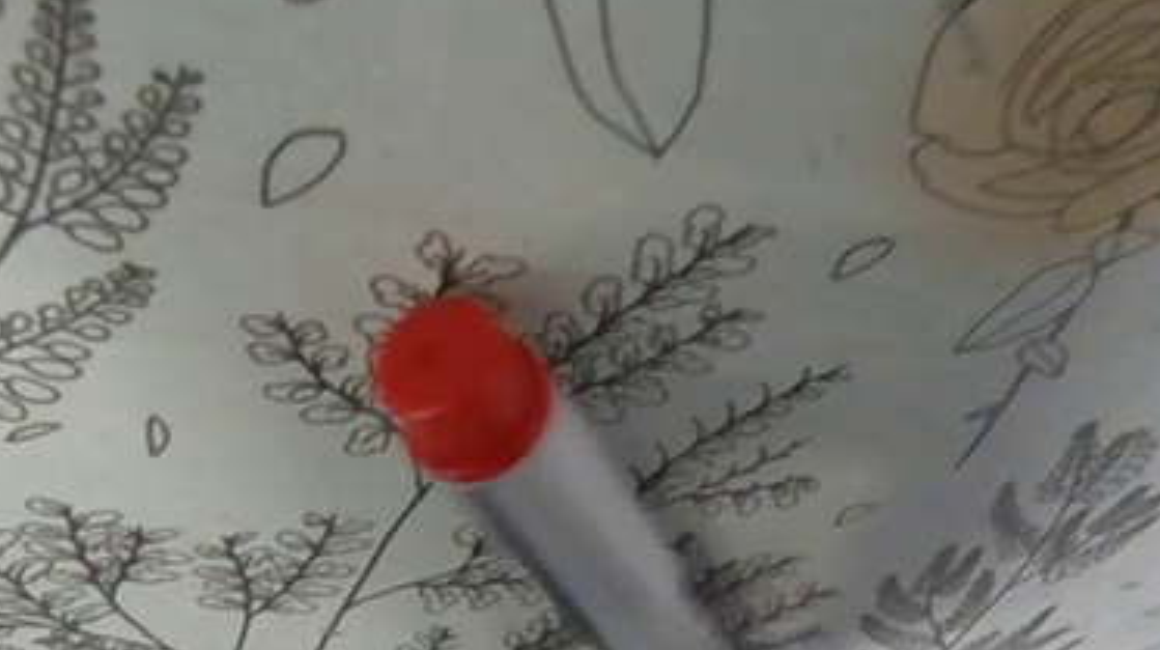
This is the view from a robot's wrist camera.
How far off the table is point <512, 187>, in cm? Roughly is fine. It's 0 centimetres up.
